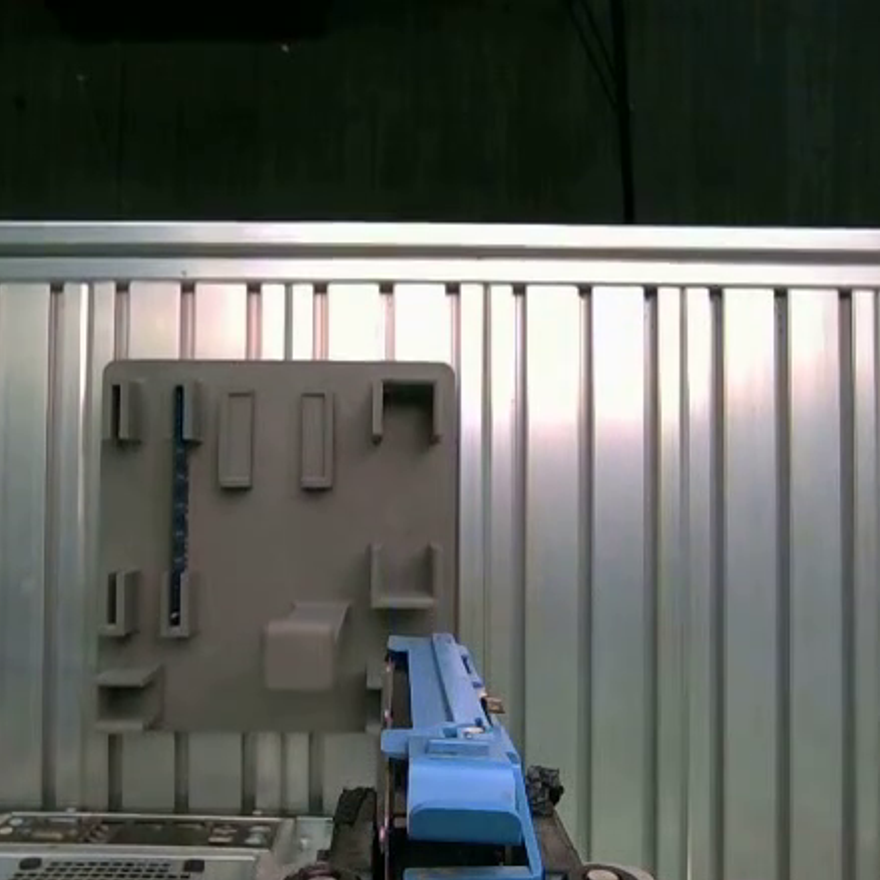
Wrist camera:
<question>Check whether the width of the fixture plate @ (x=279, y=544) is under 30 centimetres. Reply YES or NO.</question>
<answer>YES</answer>
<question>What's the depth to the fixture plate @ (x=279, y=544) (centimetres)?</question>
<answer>45.7 centimetres</answer>
